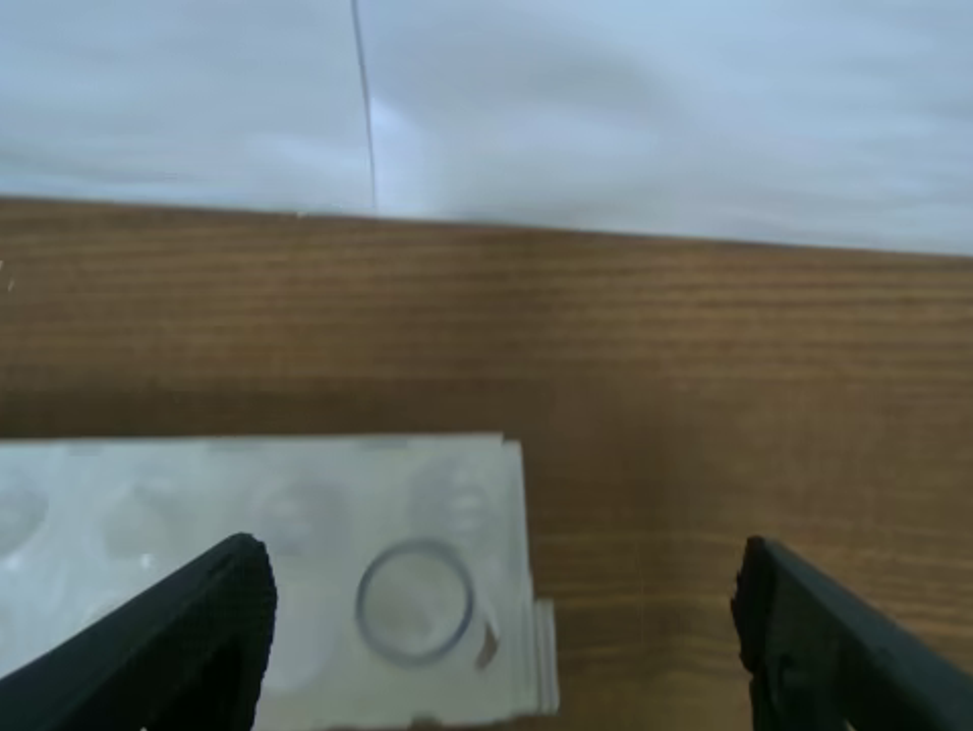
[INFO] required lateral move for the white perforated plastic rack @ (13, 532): Left
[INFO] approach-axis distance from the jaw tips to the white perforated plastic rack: 0.024 meters
